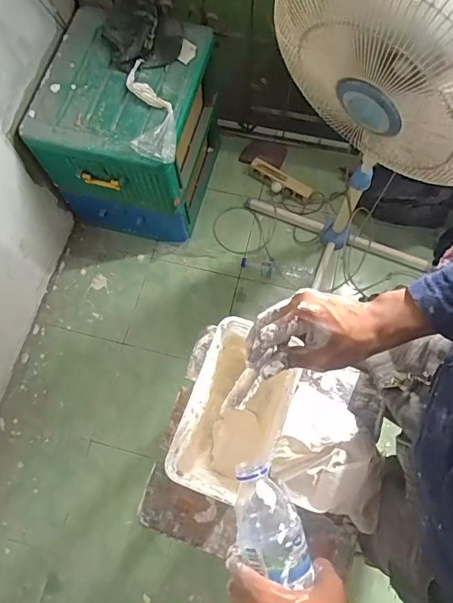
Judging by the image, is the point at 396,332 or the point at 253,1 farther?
the point at 253,1

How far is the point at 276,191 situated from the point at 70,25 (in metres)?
0.768

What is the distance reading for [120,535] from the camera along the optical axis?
1241 mm

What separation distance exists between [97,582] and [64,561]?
10.8cm

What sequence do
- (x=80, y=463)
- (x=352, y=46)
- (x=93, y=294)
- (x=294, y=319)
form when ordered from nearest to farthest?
1. (x=294, y=319)
2. (x=352, y=46)
3. (x=80, y=463)
4. (x=93, y=294)

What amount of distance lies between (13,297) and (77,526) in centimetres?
67.3

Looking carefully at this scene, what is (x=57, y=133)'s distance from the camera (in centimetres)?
106.6

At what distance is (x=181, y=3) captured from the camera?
1.098 metres

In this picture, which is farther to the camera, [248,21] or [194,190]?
[194,190]

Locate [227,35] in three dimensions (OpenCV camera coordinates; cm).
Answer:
(0.3, -70.7, 117.1)

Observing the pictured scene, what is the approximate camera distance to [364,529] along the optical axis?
583 millimetres

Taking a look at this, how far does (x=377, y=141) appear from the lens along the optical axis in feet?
2.399

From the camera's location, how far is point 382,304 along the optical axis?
0.429 metres

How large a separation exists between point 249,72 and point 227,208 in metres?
0.423

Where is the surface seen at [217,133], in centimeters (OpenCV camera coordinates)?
(-3.0, -59.0, 154.8)

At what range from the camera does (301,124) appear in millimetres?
1504

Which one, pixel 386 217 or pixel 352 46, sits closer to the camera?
pixel 352 46

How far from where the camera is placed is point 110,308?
142.5 cm

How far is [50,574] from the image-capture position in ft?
4.034

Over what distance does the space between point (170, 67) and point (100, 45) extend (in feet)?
0.617

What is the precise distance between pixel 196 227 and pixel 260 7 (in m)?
0.656

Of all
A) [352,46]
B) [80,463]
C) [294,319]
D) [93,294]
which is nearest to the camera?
[294,319]

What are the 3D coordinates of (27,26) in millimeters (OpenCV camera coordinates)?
(-462, -639, 1018)
